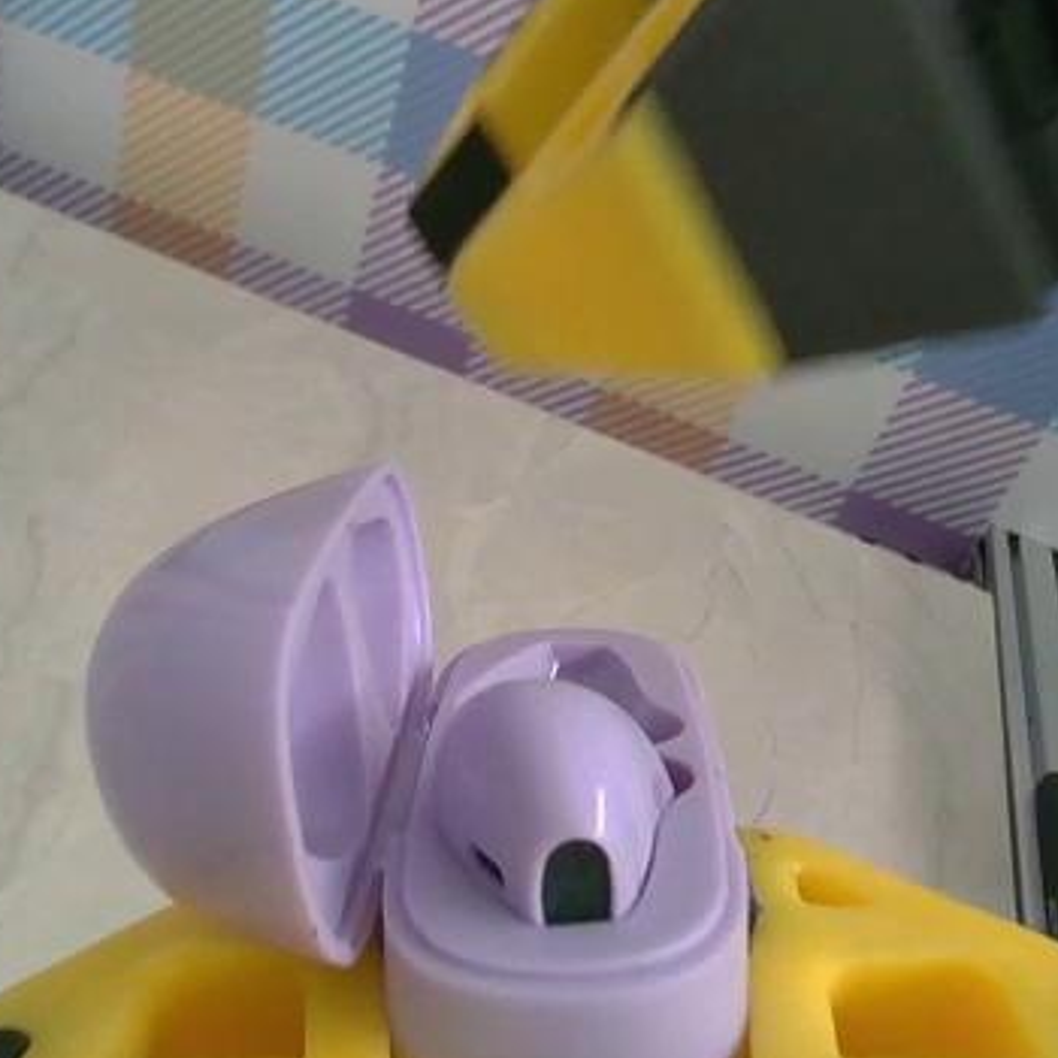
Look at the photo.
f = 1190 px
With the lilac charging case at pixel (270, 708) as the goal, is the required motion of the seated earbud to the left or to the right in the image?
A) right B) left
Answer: B
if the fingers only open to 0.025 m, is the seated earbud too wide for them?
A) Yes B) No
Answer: B
